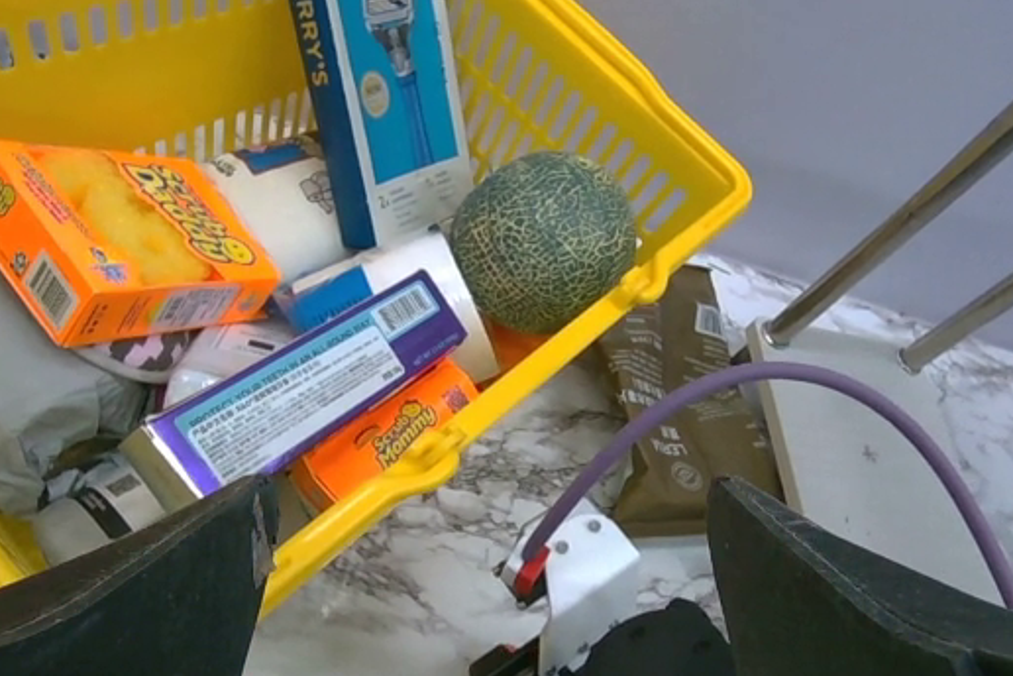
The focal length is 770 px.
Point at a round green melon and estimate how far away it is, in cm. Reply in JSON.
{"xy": [544, 236], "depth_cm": 45.2}
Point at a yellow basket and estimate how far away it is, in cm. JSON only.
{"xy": [148, 40], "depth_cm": 43.2}
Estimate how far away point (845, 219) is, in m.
0.79
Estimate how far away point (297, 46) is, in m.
0.52
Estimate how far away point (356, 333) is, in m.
0.40
